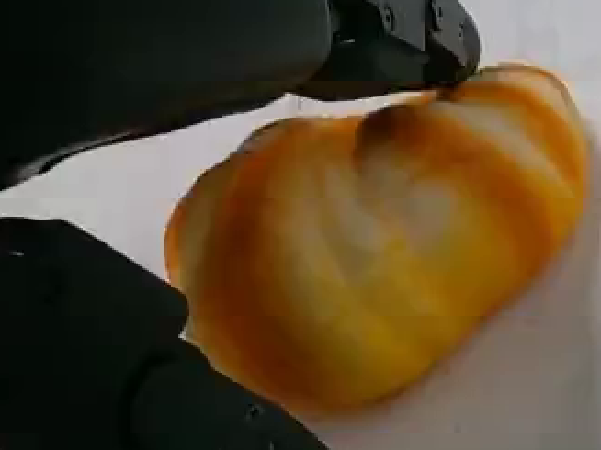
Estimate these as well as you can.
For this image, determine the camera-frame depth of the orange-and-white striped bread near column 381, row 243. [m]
0.149 metres

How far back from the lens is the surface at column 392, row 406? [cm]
16.4 centimetres

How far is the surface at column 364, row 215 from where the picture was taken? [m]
0.150 metres

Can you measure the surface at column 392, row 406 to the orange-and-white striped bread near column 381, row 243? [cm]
4.1 centimetres

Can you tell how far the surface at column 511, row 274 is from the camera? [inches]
6.1 inches

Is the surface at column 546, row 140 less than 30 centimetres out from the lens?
yep

